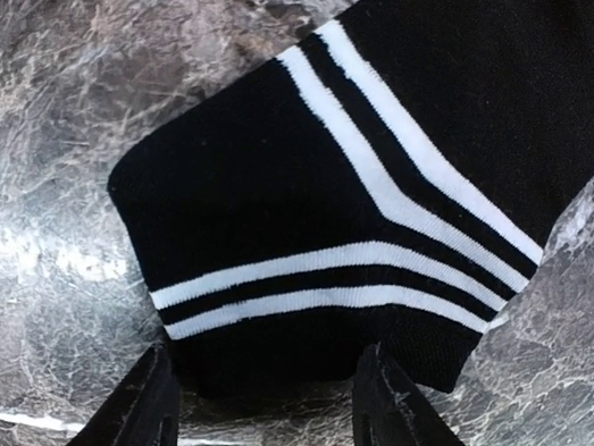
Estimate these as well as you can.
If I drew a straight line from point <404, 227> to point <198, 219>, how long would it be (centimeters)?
4.4cm
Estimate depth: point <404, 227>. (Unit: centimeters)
8.3cm
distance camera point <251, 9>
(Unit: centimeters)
6.8cm
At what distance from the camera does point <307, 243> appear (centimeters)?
8.1cm
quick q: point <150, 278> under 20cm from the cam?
yep
